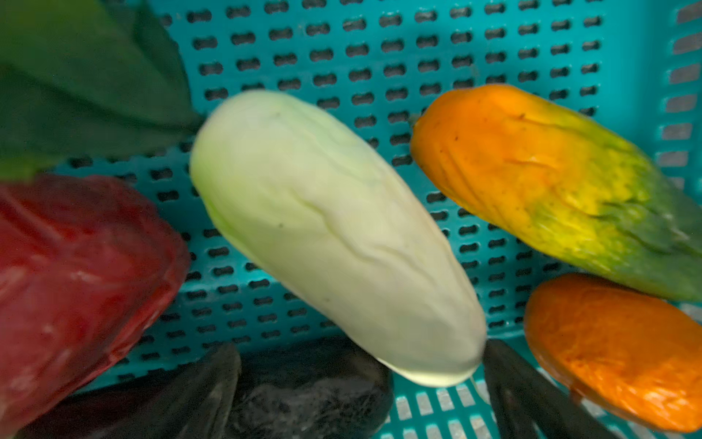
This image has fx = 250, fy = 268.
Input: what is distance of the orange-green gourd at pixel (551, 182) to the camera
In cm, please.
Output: 7.5 cm, roughly.
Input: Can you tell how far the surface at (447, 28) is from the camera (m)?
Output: Looks like 0.105 m.
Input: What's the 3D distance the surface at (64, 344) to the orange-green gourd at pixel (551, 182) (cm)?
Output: Somewhere around 14.1 cm.
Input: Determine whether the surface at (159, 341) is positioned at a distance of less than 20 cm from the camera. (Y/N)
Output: Y
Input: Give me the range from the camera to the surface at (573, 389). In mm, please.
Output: About 102 mm from the camera.
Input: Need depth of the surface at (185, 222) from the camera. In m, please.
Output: Somewhere near 0.113 m.
